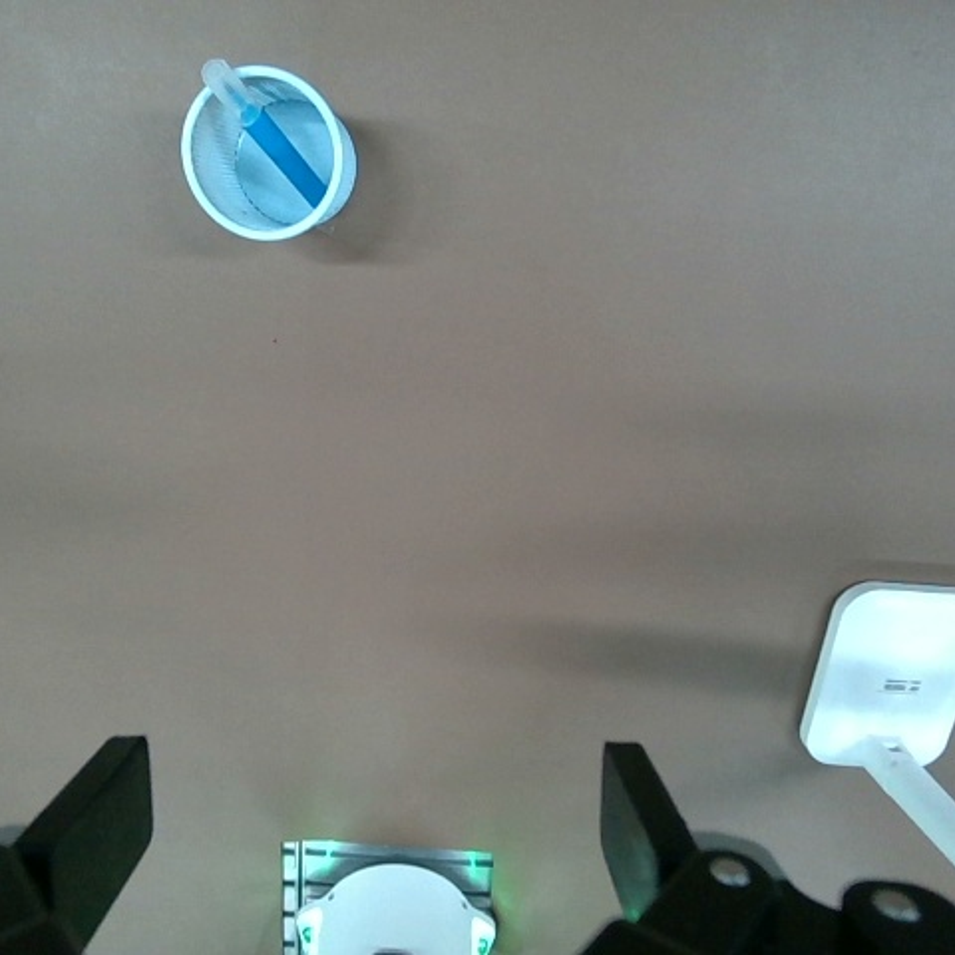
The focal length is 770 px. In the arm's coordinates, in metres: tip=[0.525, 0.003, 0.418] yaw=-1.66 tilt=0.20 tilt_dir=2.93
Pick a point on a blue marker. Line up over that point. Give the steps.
Blue marker: at (285, 154)
Going straight down, the gripper lands at: (427, 386)
Gap right in the image ≈ -0.082 m
Gap up in the image ≈ 0.153 m
Image right, in the arm's axes = (cos(yaw), sin(yaw)) = (cos(-1.66), sin(-1.66)) = (-0.089, -0.996)
Image up, in the arm's axes = (-sin(yaw), cos(yaw)) = (0.996, -0.089)
Move = gap right × image right + gap up × image up = -0.082 × (-0.089, -0.996) + 0.153 × (0.996, -0.089) = (0.160, 0.068) m
New position = tip + move = (0.525, 0.003) + (0.160, 0.068) = (0.685, 0.071) m
Length of the move = √(0.160² + 0.068²) = 0.174 m
Lined up already (within 0.02 m)? 0.174 ≥ 0.02, so no
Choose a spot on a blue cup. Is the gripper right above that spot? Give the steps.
Blue cup: at (235, 193)
Going straight down, the gripper lands at: (427, 386)
Gap right in the image ≈ -0.121 m
Gap up in the image ≈ 0.133 m
Image right, in the arm's axes = (cos(yaw), sin(yaw)) = (cos(-1.66), sin(-1.66)) = (-0.089, -0.996)
Image up, in the arm's axes = (-sin(yaw), cos(yaw)) = (0.996, -0.089)
Move = gap right × image right + gap up × image up = -0.121 × (-0.089, -0.996) + 0.133 × (0.996, -0.089) = (0.143, 0.109) m
New position = tip + move = (0.525, 0.003) + (0.143, 0.109) = (0.668, 0.112) m
Length of the move = √(0.143² + 0.109²) = 0.180 m
Lined up (within 0.02 m)? 0.180 ≥ 0.02, so no
